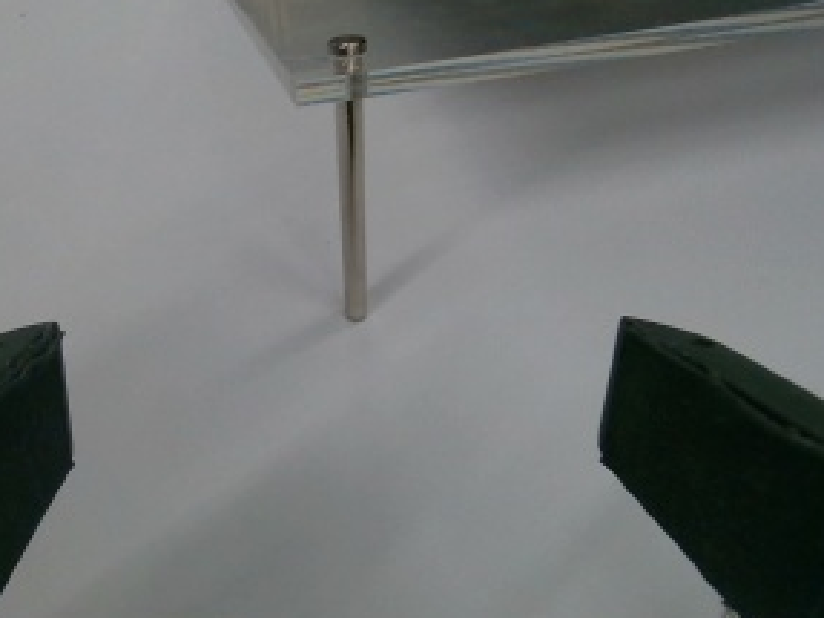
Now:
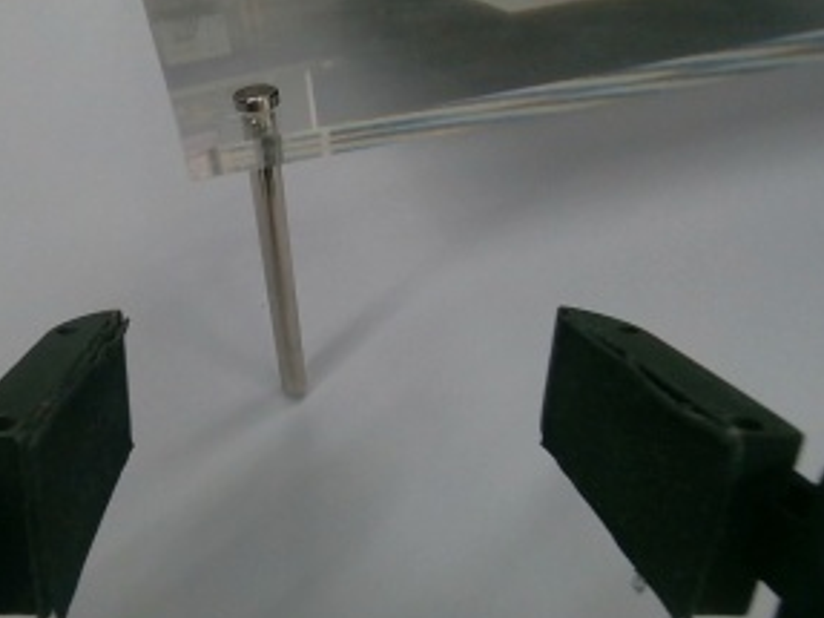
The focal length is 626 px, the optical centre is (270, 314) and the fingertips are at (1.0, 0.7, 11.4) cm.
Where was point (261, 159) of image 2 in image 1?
[348, 93]
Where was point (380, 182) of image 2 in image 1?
[427, 141]
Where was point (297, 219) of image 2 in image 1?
[371, 154]
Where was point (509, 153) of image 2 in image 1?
[545, 117]
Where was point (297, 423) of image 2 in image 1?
[353, 348]
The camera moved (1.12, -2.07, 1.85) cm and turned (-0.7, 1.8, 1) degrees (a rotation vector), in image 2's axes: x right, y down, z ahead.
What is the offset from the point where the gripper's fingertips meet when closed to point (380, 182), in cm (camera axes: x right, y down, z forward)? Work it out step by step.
Match in image 1: (427, 141)
Lens distortion: small
Without the rotation = (427, 141) rotated by (0.7, -1.8, -1) degrees = (404, 131)
Shift in y = 131 - 182 = -51 px
Pixels from centre = 131 - 314 = -183 px
Depth = (focal length · move down - pixels from centre · move ahead) / shift = (626 · (-2.07) - (-183) · 1.85) / (-51) = (-1295.82 - (-338.55)) / (-51) = -957.27 / (-51) = 18.8 cm
Right of the camera = (x - centre x) · depth / focal length = (380 - 270) · 18.8 / 626 = 3.3 cm
Down from the camera = (y - centre y) · depth / focal length = (182 - 314) · 18.8 / 626 = -4.0 cm
From the fingertips = (right, down, depth) - fingertips = (3.3, -4.0, 18.8) - (1.0, 0.7, 11.4) = (2.3, -4.7, 7.4) cm
Would the fingertips close on that exact spot? no
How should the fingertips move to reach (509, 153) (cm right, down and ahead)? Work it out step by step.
Match in image 1: (545, 117)
Lens distortion: small
Without the rotation = (545, 117) rotated by (0.7, -1.8, -1) degrees = (519, 107)
Shift in y = 107 - 153 = -46 px
Pixels from centre = 107 - 314 = -207 px
Depth = (focal length · move down - pixels from centre · move ahead) / shift = (626 · (-2.07) - (-207) · 1.85) / (-46) = (-1295.82 - (-382.95)) / (-46) = -912.87 / (-46) = 19.8 cm
Right of the camera = (x - centre x) · depth / focal length = (509 - 270) · 19.8 / 626 = 7.6 cm
Down from the camera = (y - centre y) · depth / focal length = (153 - 314) · 19.8 / 626 = -5.1 cm
From the fingertips = (right, down, depth) - fingertips = (7.6, -5.1, 19.8) - (1.0, 0.7, 11.4) = (6.6, -5.8, 8.4) cm
Would the fingertips close on that exact spot? no
